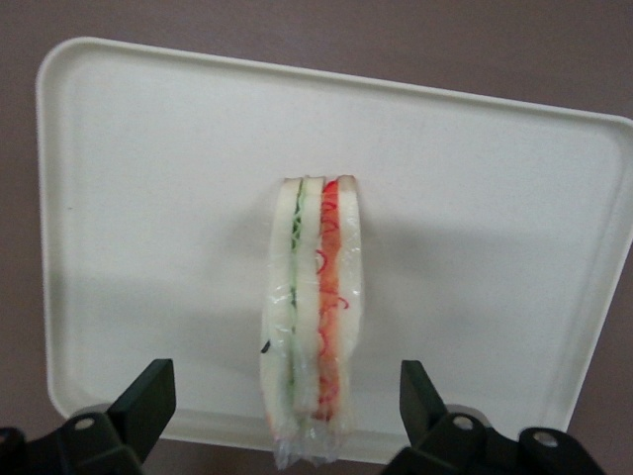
[request] Give me the difference in range between pixel 419,262 and the sandwich @ 313,317, the first being farther. Use inches. Digits only.
[reply] 2.5
[request] Along the viewing direction, how far away is the tray @ 148,197? Use inches. Digits only.
[reply] 9.8
[request] How far does pixel 611,156 lie from the point of view of this shot? Use inches. Digits only.
[reply] 9.7
[request] For pixel 544,359 and pixel 172,103, whose distance to the camera is larger?
[reply] pixel 544,359
[request] please estimate depth for pixel 593,357
Use inches. Digits only.
[reply] 11.0
[request] At what distance from the camera does pixel 406,101 appear? Use inches. Digits only.
[reply] 9.4
